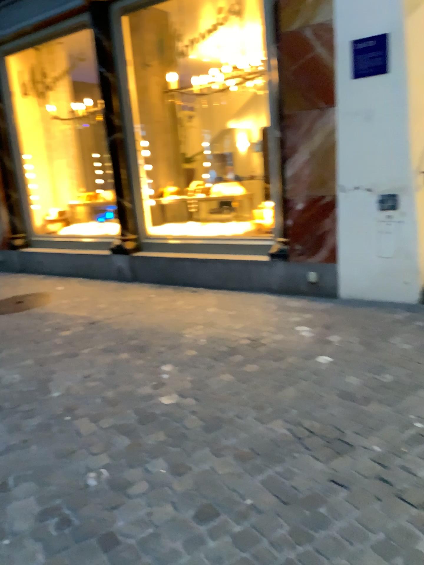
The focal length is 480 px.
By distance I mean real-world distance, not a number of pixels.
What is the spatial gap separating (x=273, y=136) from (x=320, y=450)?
287 cm

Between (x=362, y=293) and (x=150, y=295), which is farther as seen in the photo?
(x=150, y=295)

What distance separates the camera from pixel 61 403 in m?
2.75

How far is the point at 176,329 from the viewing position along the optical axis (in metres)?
3.77

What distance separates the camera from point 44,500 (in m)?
1.95

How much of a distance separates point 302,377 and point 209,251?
7.72ft

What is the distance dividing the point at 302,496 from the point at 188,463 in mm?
528

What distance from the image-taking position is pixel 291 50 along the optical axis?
3865 mm

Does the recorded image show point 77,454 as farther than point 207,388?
No

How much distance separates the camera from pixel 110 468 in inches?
83.1

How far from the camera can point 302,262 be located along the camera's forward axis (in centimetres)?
426

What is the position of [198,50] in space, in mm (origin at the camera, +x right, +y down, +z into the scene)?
(-122, -2253, 4750)

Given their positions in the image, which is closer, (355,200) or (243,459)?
(243,459)

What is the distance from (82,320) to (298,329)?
1.93 meters

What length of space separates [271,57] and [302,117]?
60cm

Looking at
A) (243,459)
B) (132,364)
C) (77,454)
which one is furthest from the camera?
(132,364)

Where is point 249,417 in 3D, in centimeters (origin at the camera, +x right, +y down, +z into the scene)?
(19, 71, 240)

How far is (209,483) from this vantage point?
6.34 feet

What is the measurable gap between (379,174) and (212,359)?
1969 millimetres

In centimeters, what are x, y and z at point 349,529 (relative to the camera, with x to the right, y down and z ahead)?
(47, 87, 162)

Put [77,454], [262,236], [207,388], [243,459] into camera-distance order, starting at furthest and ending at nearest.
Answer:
1. [262,236]
2. [207,388]
3. [77,454]
4. [243,459]

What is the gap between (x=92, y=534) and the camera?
1732 millimetres

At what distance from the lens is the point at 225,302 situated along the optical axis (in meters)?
4.36
